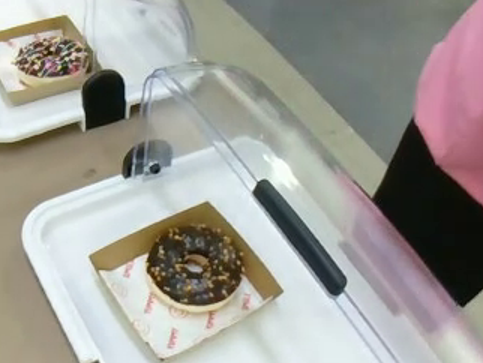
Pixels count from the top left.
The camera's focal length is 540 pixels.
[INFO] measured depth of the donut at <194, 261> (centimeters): 52.5
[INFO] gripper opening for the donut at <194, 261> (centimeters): 9.2
